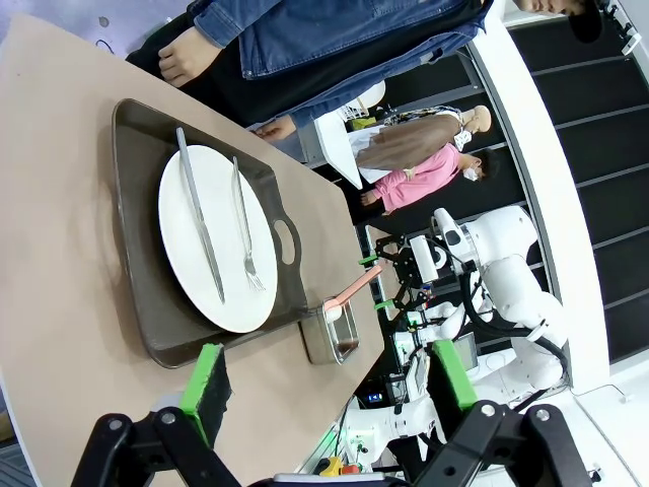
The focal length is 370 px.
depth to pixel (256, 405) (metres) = 0.46
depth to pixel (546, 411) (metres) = 0.09
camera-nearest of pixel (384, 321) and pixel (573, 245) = pixel (384, 321)
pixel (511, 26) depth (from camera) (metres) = 4.07
